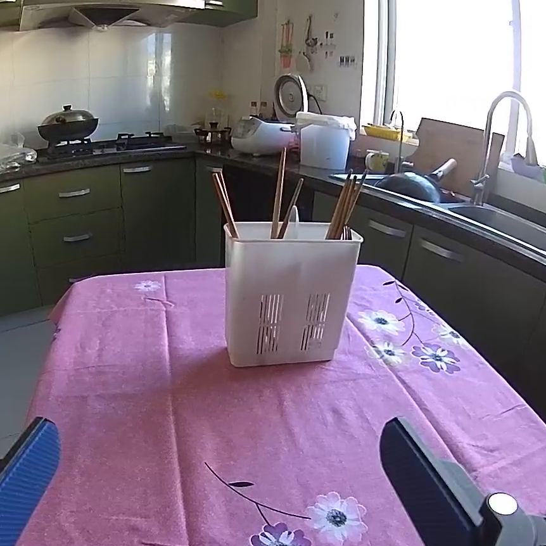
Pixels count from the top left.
the wok at (x=68, y=126) vs the white slotted utensil holder at (x=292, y=293) nearer:
The white slotted utensil holder.
the white slotted utensil holder at (x=292, y=293) measured width:
138 millimetres.
camera range to the purple flowered cloth at (x=223, y=438):
358 millimetres.
